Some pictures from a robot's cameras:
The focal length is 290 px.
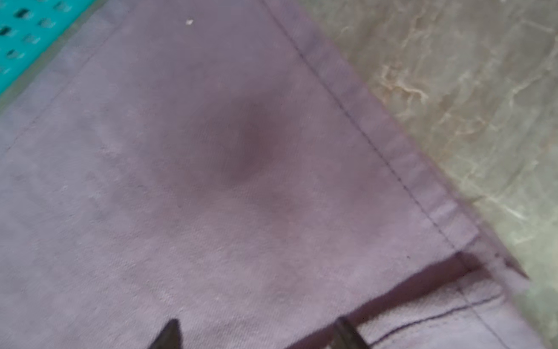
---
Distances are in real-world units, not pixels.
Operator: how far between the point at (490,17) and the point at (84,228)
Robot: 0.218 meters
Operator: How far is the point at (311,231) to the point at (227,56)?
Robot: 0.089 meters
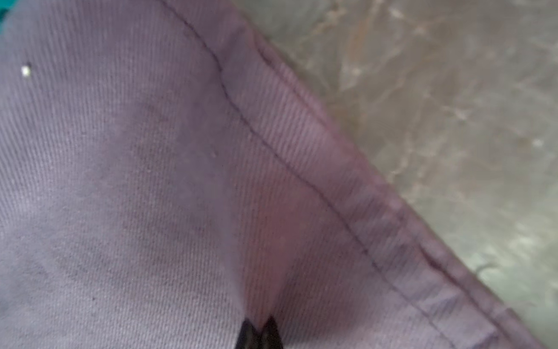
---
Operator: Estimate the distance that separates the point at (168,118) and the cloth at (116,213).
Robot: 0.035 meters
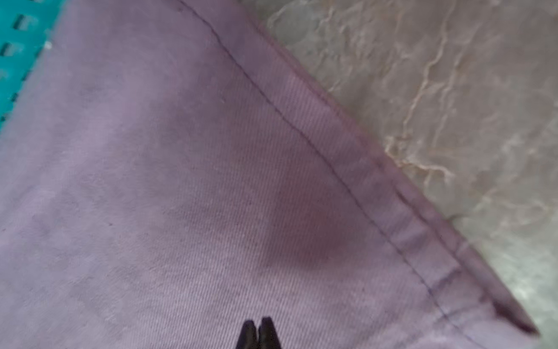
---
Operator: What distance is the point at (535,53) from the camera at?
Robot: 0.091 meters
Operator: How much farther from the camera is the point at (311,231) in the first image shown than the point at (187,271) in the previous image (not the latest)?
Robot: 0.046 meters
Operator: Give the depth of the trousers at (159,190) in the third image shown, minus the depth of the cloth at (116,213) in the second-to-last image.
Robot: 0.022 meters
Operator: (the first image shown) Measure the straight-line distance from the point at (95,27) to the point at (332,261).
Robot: 0.164 meters
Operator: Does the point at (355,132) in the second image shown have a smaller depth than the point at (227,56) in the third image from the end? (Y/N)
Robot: Y
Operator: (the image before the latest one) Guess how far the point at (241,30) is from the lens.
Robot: 0.084 meters
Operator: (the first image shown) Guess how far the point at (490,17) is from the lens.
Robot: 0.137 meters
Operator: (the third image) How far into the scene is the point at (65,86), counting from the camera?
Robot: 0.106 meters
